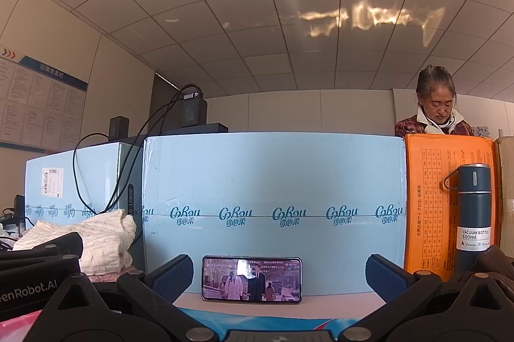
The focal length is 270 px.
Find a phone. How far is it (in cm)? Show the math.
Pixel: (254, 280)
Edge pixels: (201, 278), (301, 281)
Apparent size = √((301 − 201)² + (281 − 278)²) = 100 px
Actual size ≈ 16.5 cm
Depth = focal length × actual size ÷ apparent size = 270 × 16.5 ÷ 100 = 44.5 cm
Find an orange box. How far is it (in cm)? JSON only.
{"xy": [433, 157], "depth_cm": 44.2}
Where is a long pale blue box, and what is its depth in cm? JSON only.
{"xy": [322, 199], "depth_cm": 44.4}
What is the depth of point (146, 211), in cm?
44.2
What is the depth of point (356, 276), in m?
0.443
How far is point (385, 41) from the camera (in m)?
2.569
